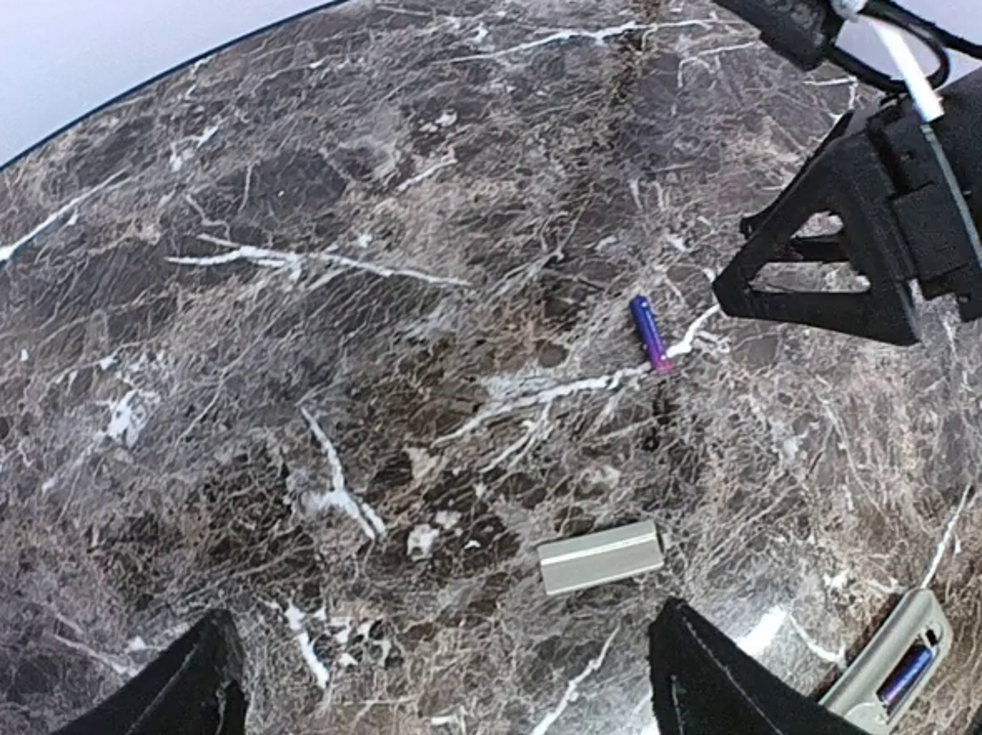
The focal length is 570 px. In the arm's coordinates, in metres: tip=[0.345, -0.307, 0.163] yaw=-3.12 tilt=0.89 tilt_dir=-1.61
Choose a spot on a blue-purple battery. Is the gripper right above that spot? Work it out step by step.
Blue-purple battery: pixel (639, 306)
Where the gripper would land: (422, 620)
Error right in the picture: about 0.116 m
Error up in the picture: about 0.153 m
Picture right, in the arm's axes = (cos(yaw), sin(yaw)) = (cos(-3.12), sin(-3.12)) = (-1.000, -0.022)
Picture up, in the arm's axes = (-sin(yaw), cos(yaw)) = (0.022, -1.000)
Move = error right * picture right + error up * picture up = 0.116 * (-1.000, -0.022) + 0.153 * (0.022, -1.000) = (-0.113, -0.156) m
Goal = tip + move = (0.345, -0.307) + (-0.113, -0.156) = (0.232, -0.463) m
Length of the move = sqrt((-0.113)^2 + (-0.156)^2) = 0.193 m
Lined up (within 0.02 m)? 0.193 >= 0.02, so no
